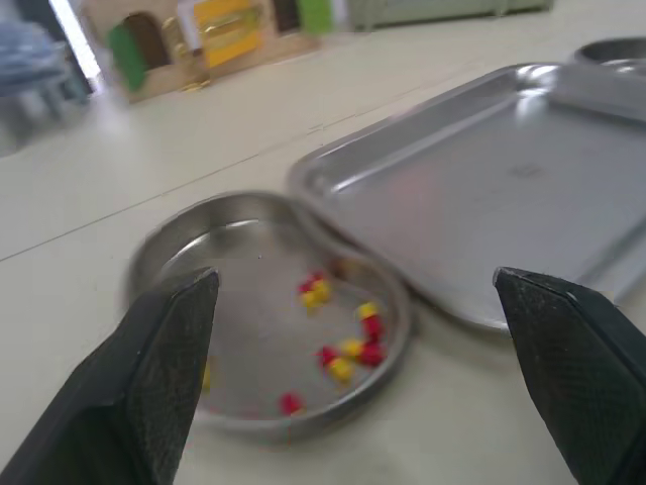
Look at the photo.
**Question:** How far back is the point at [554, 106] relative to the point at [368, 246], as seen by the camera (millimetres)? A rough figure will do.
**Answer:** 157mm.

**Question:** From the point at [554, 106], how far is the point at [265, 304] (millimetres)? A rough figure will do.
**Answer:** 321mm.

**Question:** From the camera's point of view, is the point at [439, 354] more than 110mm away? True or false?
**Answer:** True.

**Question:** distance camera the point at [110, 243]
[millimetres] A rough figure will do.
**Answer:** 268mm.

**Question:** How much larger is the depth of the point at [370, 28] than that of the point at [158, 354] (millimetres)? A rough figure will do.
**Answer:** 584mm.

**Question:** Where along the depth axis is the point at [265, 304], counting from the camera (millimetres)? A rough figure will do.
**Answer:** 202mm.

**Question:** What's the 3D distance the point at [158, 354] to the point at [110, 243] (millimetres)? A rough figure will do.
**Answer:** 237mm.

